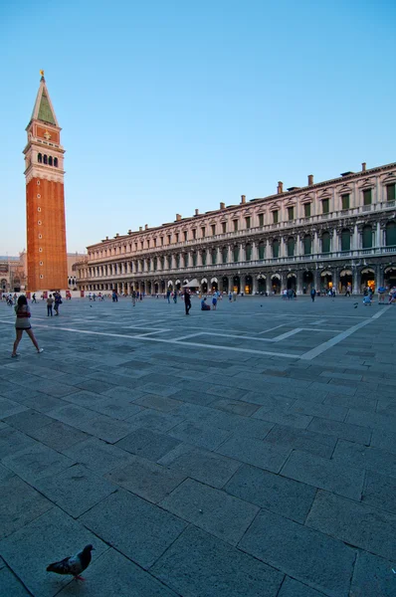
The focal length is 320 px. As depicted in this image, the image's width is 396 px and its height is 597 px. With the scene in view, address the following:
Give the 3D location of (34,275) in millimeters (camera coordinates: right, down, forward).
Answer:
(-32442, -4635, 62969)

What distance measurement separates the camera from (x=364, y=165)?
38.0 m

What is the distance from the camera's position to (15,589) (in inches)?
65.4

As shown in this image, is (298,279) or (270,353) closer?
(270,353)

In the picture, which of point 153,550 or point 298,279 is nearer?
point 153,550

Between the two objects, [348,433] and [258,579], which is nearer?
[258,579]

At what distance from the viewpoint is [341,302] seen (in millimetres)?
25422

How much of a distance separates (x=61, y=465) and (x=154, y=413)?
1.23 metres

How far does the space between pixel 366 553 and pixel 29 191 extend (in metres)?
75.5

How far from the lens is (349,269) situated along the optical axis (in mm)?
37469

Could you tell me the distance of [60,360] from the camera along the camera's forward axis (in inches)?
266

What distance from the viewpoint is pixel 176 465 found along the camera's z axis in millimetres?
2740

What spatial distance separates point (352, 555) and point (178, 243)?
57.9m

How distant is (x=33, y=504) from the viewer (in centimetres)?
229

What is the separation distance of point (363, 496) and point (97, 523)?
1.90 meters

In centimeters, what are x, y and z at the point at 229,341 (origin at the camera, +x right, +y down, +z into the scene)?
(85, 118, 866)

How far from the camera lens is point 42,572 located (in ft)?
5.78

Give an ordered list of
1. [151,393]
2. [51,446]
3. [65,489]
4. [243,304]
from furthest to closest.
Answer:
[243,304] → [151,393] → [51,446] → [65,489]

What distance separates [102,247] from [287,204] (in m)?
50.9

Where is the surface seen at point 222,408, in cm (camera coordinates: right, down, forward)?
(30, 137, 395)

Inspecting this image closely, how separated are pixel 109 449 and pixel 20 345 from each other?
23.2 ft

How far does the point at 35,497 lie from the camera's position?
2381 mm

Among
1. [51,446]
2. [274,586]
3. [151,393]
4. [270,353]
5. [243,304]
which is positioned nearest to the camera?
[274,586]
